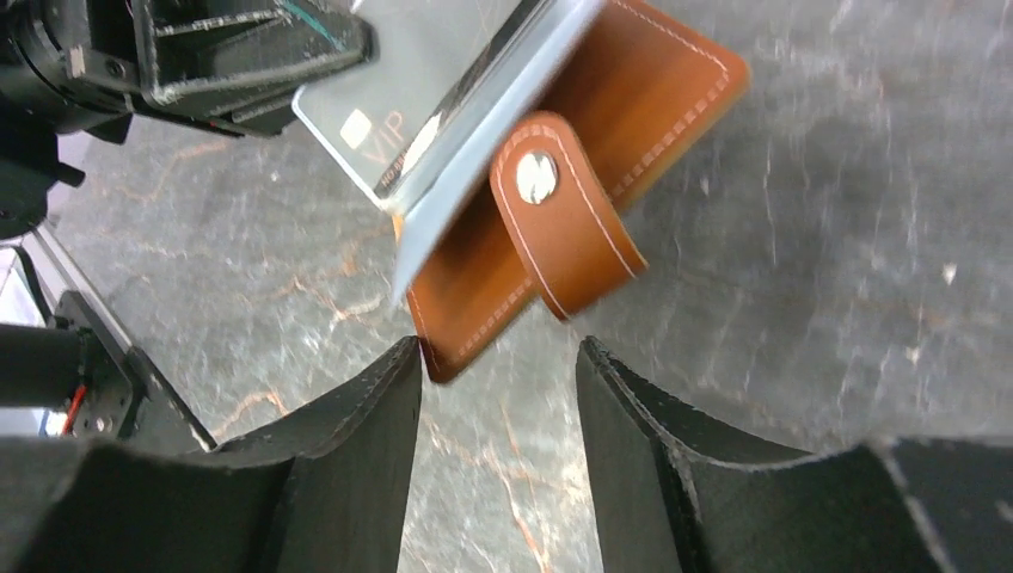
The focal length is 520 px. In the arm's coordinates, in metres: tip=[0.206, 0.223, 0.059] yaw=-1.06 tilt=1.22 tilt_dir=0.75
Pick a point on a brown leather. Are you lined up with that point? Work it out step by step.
Brown leather: pixel (571, 239)
Spot straight below the gripper: (498, 346)
Offset right in the image ≈ 0.041 m
Offset up in the image ≈ 0.012 m
Image right, in the arm's axes = (cos(yaw), sin(yaw)) = (cos(-1.06), sin(-1.06)) = (0.489, -0.872)
Image up, in the arm's axes = (-sin(yaw), cos(yaw)) = (0.872, 0.489)
Move = offset right * image right + offset up * image up = 0.041 * (0.489, -0.872) + 0.012 * (0.872, 0.489) = (0.031, -0.030) m
Goal = tip + move = (0.206, 0.223) + (0.031, -0.030) = (0.237, 0.193) m
Length of the move = sqrt(0.031^2 + (-0.030)^2) = 0.043 m
Lined up (within 0.02 m)? 0.043 >= 0.02, so no
